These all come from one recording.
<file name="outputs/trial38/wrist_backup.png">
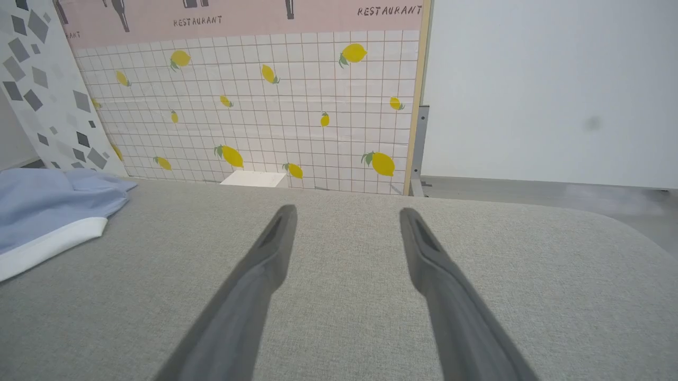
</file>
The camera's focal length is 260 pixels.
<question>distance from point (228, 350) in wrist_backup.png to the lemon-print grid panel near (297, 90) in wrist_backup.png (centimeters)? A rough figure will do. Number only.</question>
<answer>88</answer>
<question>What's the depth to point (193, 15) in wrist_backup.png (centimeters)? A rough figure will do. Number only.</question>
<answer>80</answer>
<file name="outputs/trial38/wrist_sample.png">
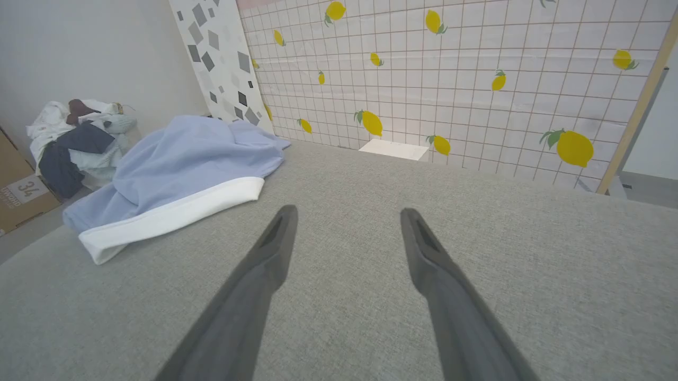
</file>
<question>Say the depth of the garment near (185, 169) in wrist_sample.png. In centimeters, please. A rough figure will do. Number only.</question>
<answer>34</answer>
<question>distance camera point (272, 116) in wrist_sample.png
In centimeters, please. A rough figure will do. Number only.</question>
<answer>126</answer>
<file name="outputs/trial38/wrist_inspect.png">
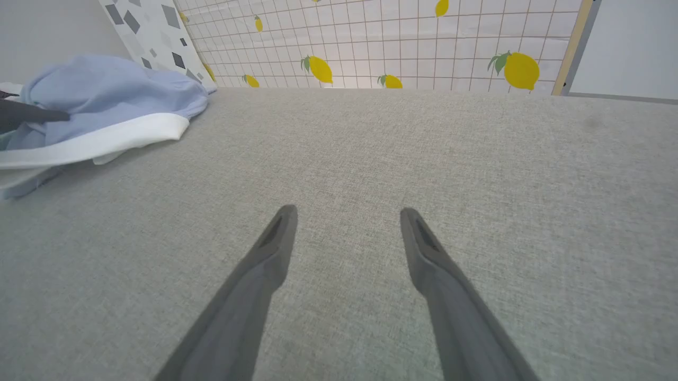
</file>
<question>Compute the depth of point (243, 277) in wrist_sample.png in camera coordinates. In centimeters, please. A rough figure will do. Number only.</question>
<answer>7</answer>
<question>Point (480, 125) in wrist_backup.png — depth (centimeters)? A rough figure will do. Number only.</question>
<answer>98</answer>
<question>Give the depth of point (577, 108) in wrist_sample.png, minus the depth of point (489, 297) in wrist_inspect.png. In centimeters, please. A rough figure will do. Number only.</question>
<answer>48</answer>
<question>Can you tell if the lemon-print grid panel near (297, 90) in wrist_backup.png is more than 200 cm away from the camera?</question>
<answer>no</answer>
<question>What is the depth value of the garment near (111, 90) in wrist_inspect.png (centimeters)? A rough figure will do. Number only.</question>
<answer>29</answer>
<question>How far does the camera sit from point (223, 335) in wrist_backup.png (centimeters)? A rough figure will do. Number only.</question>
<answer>6</answer>
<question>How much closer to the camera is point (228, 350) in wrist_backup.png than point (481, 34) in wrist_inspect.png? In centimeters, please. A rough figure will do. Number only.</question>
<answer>57</answer>
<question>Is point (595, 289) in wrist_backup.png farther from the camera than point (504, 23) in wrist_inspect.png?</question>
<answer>no</answer>
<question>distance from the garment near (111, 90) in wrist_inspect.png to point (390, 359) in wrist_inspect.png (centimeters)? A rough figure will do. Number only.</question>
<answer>39</answer>
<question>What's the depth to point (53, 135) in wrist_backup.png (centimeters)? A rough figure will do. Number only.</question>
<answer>116</answer>
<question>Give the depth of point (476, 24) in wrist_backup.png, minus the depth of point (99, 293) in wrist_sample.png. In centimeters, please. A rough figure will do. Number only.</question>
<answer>60</answer>
